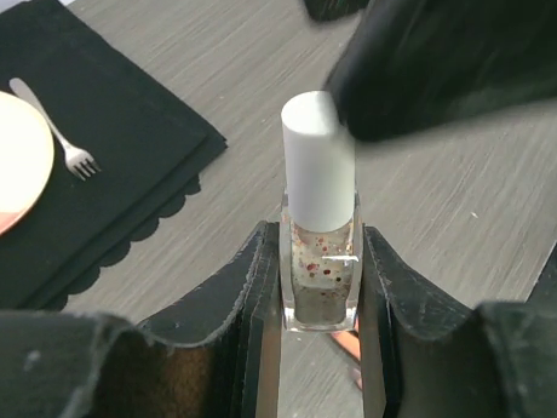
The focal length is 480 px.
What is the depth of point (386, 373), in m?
0.073
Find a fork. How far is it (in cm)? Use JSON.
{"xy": [80, 161], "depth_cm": 52.4}
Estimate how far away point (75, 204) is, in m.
0.500
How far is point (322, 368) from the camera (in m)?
0.460
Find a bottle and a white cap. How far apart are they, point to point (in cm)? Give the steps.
Bottle: at (320, 239), depth ≈ 11.0 cm
White cap: at (317, 145), depth ≈ 9.5 cm
Difference in the image plane ≈ 2.1 cm
Depth difference = 11.0 - 9.5 = 1.5 cm
Straight-line distance = √(difference in the image plane² + depth difference²) = √(2.1² + 1.5²) = 2.6 cm
